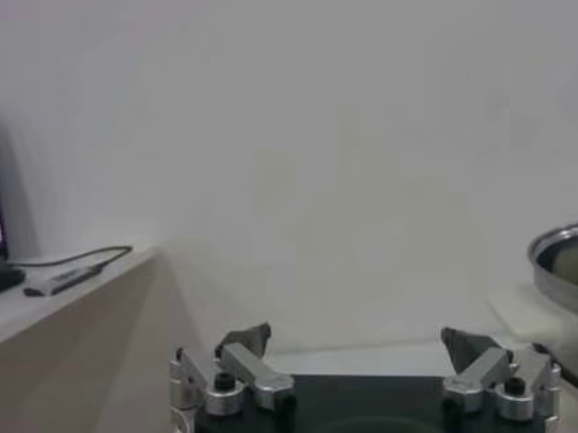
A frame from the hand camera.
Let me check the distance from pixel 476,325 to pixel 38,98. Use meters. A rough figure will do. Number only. 0.78
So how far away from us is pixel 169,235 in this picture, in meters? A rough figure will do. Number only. 0.74
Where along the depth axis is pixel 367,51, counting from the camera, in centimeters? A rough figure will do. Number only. 64
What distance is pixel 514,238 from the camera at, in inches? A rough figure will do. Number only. 25
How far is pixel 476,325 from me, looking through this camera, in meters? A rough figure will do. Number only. 0.66
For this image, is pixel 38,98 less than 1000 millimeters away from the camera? yes
